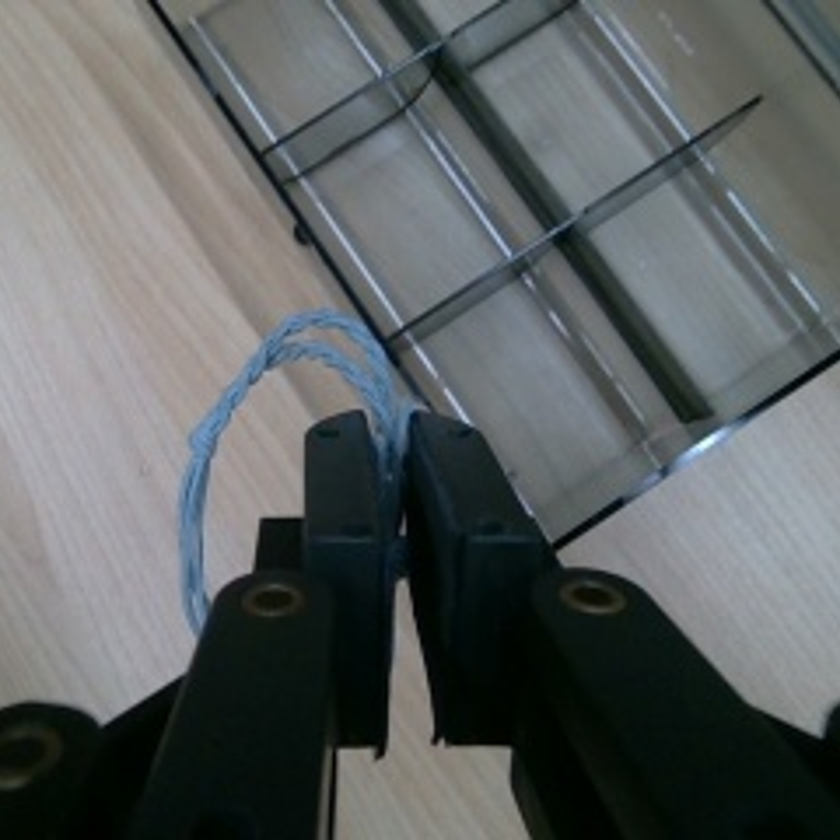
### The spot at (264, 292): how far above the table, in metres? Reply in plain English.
It's 0.000 m up.

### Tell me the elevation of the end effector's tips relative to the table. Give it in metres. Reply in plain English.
The drop is 0.100 m.

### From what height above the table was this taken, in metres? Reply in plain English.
It's 0.212 m up.

